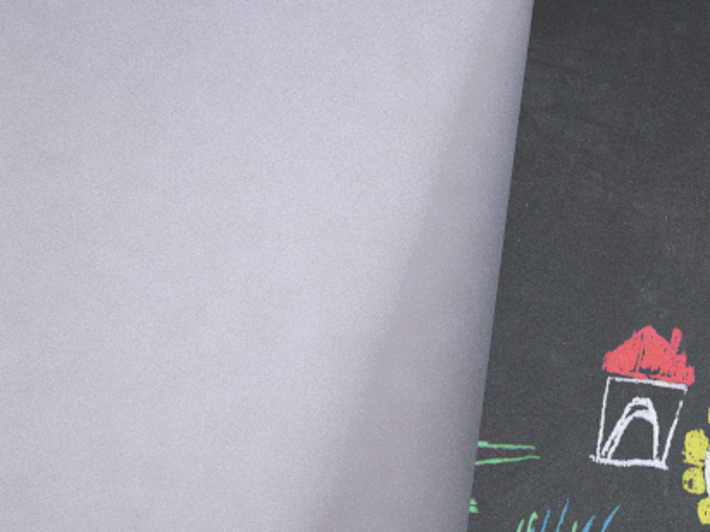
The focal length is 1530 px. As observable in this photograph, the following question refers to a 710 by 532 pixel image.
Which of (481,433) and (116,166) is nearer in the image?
(481,433)

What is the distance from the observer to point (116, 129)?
3.42 m

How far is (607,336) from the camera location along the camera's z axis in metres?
3.20

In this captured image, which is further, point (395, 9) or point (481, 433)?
point (395, 9)

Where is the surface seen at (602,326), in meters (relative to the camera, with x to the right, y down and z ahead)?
(0.52, 0.13, 3.21)

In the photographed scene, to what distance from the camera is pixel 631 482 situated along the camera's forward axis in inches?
124

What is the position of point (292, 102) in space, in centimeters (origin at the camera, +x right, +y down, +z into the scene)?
(-14, -36, 341)

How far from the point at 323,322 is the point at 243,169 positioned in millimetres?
383

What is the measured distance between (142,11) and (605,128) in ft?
3.48

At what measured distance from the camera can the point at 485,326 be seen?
333 cm

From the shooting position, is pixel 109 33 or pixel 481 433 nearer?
pixel 481 433

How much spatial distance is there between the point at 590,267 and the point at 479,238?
10.4 inches

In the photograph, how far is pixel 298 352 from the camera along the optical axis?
11.0 feet

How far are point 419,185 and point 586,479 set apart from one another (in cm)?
74

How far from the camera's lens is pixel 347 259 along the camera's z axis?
3363 mm

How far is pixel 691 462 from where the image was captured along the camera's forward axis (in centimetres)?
314

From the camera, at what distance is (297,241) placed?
3374 mm

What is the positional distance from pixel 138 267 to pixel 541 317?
0.89 m

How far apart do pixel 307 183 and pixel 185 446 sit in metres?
0.64

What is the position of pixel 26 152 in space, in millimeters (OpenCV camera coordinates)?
(-724, -250, 3430)

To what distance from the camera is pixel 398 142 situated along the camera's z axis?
3383 millimetres
